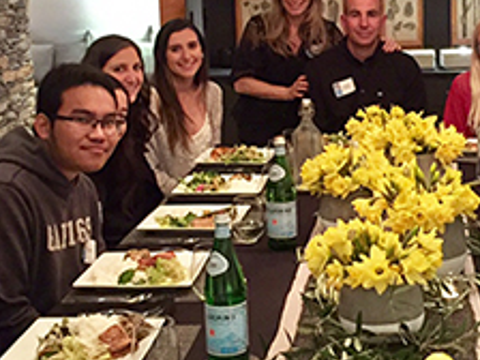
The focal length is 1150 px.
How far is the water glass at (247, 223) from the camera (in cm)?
295.4
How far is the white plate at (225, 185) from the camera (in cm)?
352.7
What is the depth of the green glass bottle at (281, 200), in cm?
273.2
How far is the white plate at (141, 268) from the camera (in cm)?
249.0
